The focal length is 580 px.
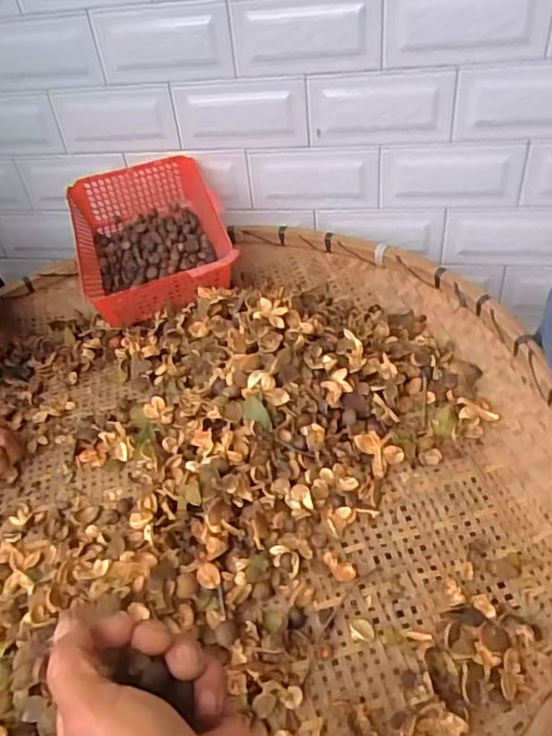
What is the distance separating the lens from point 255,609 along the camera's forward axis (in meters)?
0.510

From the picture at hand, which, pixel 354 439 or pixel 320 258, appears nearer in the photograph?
pixel 354 439

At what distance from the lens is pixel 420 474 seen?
1.952 ft

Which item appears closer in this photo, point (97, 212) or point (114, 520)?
point (114, 520)

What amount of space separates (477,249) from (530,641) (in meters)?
0.619

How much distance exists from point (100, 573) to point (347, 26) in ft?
2.349

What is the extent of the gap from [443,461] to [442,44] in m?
0.533

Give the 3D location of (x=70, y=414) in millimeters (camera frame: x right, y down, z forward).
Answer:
(-259, 58, 727)

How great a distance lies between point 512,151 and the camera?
82.6cm

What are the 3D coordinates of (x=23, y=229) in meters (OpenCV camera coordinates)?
(-0.490, -0.268, 1.123)

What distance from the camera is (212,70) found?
2.759 feet

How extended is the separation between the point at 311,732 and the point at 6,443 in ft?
1.378

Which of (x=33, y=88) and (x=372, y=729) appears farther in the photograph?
(x=33, y=88)

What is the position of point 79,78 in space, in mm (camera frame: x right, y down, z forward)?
(-309, -455, 913)

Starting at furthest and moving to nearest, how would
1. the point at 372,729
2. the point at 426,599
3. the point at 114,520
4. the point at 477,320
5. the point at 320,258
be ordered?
the point at 320,258 → the point at 477,320 → the point at 114,520 → the point at 426,599 → the point at 372,729

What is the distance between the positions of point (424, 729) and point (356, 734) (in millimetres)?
49

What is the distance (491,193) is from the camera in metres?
0.868

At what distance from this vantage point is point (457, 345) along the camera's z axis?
0.722 meters

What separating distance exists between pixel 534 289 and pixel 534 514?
48.8cm

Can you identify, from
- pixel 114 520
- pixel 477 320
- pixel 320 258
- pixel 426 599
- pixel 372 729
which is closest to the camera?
pixel 372 729

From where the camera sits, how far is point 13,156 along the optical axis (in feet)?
3.347

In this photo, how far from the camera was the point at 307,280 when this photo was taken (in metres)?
0.900

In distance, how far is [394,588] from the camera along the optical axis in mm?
511
